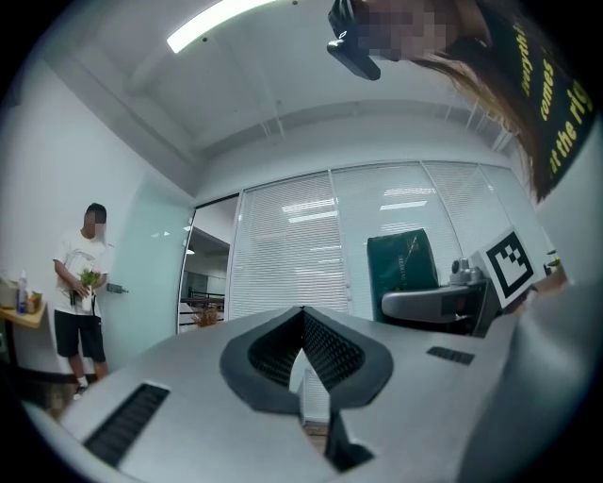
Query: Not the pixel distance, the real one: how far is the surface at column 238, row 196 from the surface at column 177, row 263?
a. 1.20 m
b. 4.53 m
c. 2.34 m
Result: a
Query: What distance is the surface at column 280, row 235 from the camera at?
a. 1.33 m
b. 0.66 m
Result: a
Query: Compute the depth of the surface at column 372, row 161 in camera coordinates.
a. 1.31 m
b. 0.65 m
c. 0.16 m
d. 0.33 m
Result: a
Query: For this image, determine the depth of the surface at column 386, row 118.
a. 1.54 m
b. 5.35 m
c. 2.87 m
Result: a
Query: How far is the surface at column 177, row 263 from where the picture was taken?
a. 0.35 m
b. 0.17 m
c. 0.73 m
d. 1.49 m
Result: d
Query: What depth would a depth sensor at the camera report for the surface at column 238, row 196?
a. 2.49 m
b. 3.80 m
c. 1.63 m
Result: c
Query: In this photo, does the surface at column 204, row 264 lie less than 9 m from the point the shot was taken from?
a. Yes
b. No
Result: a
